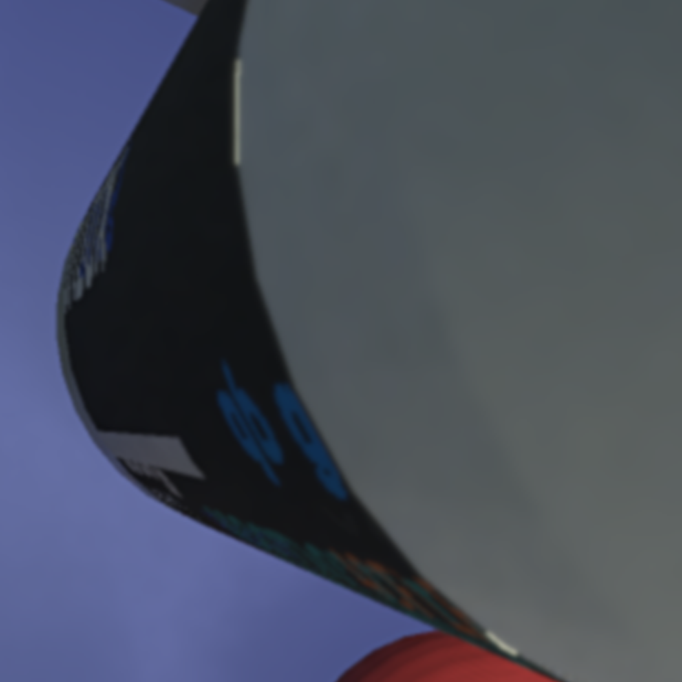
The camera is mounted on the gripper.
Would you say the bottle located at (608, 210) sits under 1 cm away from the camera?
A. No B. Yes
A
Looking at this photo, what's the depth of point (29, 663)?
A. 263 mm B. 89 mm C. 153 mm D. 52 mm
C
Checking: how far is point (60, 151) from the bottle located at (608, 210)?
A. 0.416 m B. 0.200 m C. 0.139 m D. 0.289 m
C
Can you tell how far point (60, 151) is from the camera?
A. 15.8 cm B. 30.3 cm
A
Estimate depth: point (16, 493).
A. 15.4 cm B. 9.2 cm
A
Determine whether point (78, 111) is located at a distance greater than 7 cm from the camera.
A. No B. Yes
B
